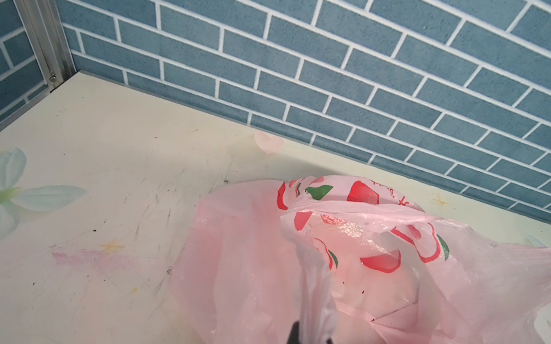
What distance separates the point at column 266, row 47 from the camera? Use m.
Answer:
0.423 meters
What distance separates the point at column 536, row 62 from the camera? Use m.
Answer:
0.357 meters
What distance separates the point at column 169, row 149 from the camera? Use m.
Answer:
0.422 meters
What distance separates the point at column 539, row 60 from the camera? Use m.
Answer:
0.354 meters
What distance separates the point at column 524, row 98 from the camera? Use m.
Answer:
0.393 meters
